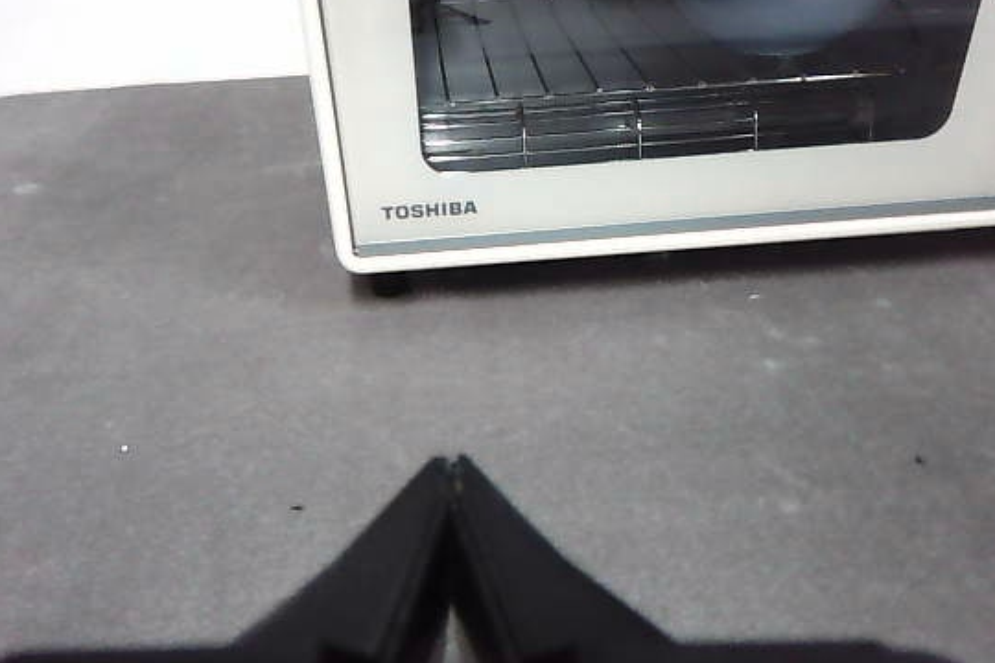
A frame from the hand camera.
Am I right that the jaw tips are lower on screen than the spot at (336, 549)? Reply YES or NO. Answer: NO
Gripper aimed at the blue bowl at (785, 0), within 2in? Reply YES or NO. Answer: NO
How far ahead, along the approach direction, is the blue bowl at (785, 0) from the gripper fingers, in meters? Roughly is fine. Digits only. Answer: 0.23
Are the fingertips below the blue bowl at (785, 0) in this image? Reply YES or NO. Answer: YES
